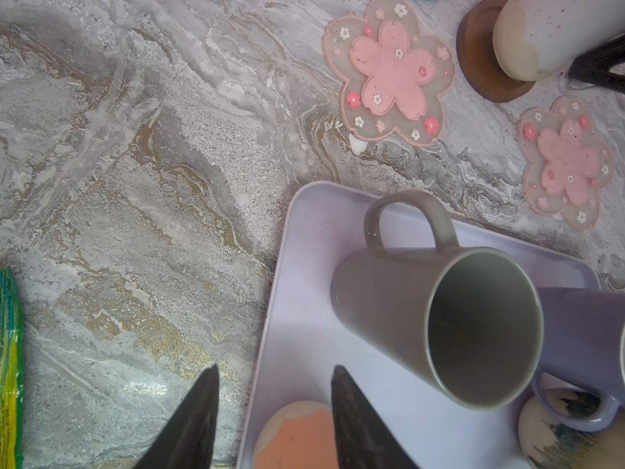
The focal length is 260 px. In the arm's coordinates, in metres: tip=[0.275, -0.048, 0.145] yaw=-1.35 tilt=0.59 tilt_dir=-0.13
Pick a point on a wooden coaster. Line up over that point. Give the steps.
Wooden coaster: at (485, 75)
Spot straight below the gripper: (237, 307)
Gap right in the picture ~ 0.268 m
Gap up in the picture ~ 0.225 m
Picture right, in the arm's axes = (cos(yaw), sin(yaw)) = (cos(-1.35), sin(-1.35)) = (0.219, -0.976)
Picture up, in the arm's axes = (-sin(yaw), cos(yaw)) = (0.976, 0.219)
Move = gap right * picture right + gap up * picture up = 0.268 * (0.219, -0.976) + 0.225 * (0.976, 0.219) = (0.278, -0.212) m
Target = tip + move = (0.275, -0.048) + (0.278, -0.212) = (0.553, -0.260) m
Length of the move = sqrt(0.278**2 + (-0.212)**2) = 0.350 m
Lined up before the move (within 0.02 m)? 0.350 >= 0.02, so no
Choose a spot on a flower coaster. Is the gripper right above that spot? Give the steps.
Flower coaster: at (394, 65)
Spot straight below the gripper: (237, 307)
Gap right in the picture ~ 0.160 m
Gap up in the picture ~ 0.226 m
Picture right, in the arm's axes = (cos(yaw), sin(yaw)) = (cos(-1.35), sin(-1.35)) = (0.219, -0.976)
Picture up, in the arm's axes = (-sin(yaw), cos(yaw)) = (0.976, 0.219)
Move = gap right * picture right + gap up * picture up = 0.160 * (0.219, -0.976) + 0.226 * (0.976, 0.219) = (0.256, -0.107) m
Target = tip + move = (0.275, -0.048) + (0.256, -0.107) = (0.531, -0.155) m
Length of the move = sqrt(0.256**2 + (-0.107)**2) = 0.277 m
Lined up (within 0.02 m)? 0.277 >= 0.02, so no
